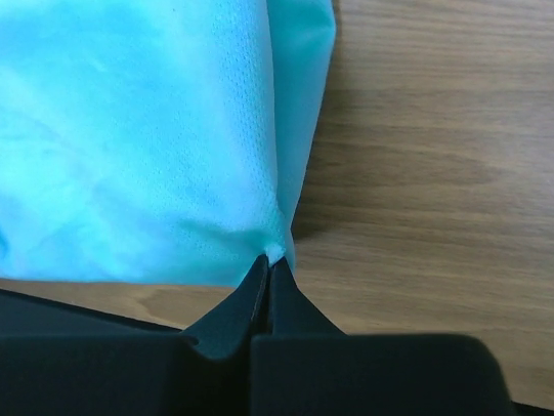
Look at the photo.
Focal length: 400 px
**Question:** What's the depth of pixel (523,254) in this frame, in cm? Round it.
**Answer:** 16 cm

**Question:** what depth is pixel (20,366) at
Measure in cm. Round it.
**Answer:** 3 cm

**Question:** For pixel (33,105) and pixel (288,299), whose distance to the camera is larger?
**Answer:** Pixel (33,105)

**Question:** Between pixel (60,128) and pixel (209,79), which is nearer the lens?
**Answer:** Pixel (209,79)

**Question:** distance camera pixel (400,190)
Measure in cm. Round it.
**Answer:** 17 cm

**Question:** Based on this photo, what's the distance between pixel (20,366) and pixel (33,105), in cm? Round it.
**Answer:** 18 cm

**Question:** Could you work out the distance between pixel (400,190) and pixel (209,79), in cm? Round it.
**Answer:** 9 cm

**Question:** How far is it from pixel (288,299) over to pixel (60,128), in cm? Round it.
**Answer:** 14 cm

